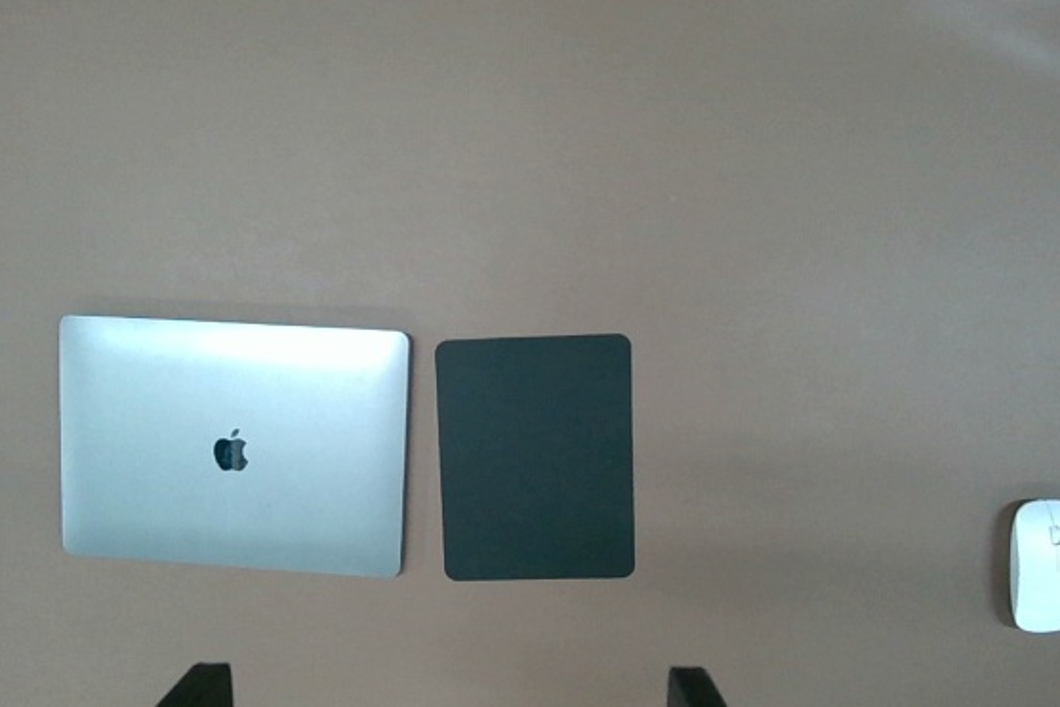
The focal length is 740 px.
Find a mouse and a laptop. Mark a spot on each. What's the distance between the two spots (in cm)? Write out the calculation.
Mouse: pixel (1051, 545), depth ≈ 59.3 cm
Laptop: pixel (233, 444), depth ≈ 63.4 cm
Difference across the image ≈ 68.0 cm
Depth difference = 63.4 - 59.3 = 4.1 cm
Straight-line distance = √(difference across the image² + depth difference²) = √(68.0² + 4.1²) = 68.1 cm
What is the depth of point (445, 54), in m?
0.601
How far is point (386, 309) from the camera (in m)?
0.623
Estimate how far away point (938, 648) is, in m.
0.632
